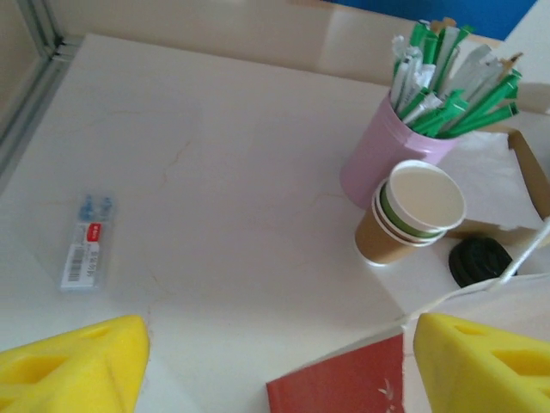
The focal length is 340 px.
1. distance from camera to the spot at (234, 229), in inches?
17.3
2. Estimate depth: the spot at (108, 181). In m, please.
0.439
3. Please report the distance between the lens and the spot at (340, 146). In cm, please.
56.2
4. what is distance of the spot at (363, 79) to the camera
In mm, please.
687
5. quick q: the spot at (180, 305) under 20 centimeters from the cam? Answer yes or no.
no
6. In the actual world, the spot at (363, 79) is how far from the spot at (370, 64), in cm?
3.4
